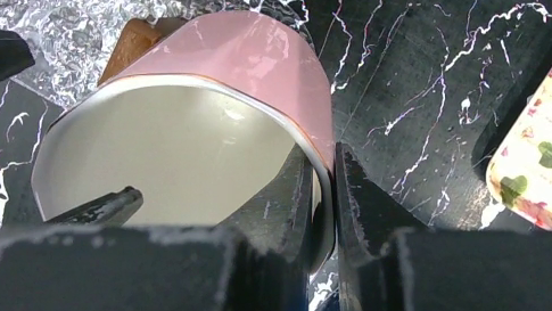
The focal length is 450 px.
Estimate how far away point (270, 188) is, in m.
0.10
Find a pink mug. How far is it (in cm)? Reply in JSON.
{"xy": [202, 121], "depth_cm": 19.4}
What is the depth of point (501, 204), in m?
0.33
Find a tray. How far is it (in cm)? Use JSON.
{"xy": [540, 178], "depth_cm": 32.0}
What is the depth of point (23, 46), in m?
0.13
